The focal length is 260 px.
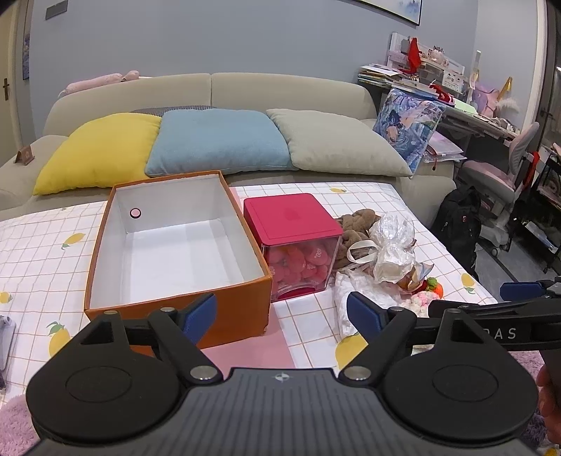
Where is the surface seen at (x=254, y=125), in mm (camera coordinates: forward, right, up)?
(802, -84, 356)

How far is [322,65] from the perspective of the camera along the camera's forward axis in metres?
1.369

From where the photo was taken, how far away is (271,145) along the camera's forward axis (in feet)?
2.398

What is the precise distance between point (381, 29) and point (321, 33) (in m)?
0.463

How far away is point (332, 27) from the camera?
47.89 inches

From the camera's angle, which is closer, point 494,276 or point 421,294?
point 421,294

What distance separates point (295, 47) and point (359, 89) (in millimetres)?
466

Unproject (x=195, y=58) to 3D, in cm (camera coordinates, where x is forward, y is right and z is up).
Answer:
(115.2, -47.0, 96.8)

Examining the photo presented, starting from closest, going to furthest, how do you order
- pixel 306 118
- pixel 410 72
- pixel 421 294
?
pixel 421 294 < pixel 306 118 < pixel 410 72

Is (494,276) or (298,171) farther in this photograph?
(494,276)

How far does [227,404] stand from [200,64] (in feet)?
5.117

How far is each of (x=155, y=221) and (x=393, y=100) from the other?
3.466 ft

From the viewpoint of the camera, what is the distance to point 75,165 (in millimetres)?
558

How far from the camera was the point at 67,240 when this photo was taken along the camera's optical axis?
0.434 m

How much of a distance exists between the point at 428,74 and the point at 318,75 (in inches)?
30.76

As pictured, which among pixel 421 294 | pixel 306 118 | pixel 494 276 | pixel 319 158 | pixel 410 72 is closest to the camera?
pixel 421 294

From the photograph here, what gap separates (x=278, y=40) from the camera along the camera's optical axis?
3.968 feet

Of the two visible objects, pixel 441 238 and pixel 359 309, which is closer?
pixel 359 309

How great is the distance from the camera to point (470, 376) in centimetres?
4.7

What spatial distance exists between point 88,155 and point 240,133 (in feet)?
1.529

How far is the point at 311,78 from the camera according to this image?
4.312 feet

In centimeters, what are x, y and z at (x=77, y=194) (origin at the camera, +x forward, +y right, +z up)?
(58.4, -58.8, 11.5)

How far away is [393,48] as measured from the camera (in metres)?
1.337
